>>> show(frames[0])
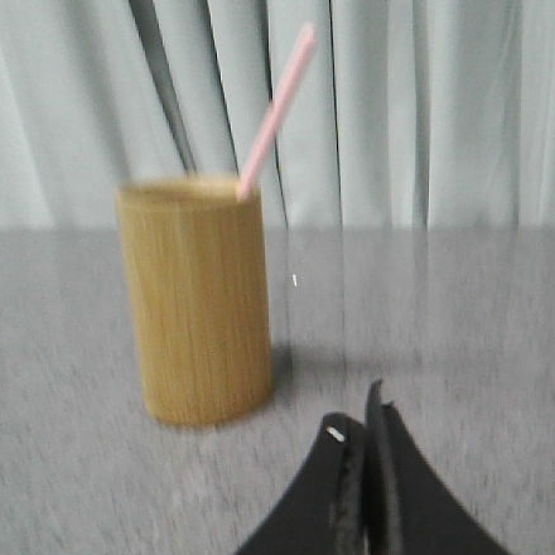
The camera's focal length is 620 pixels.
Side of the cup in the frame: left.
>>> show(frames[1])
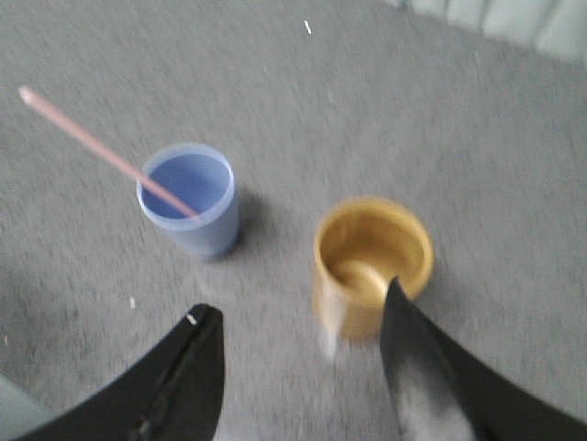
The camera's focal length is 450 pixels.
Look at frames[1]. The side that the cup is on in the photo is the left.
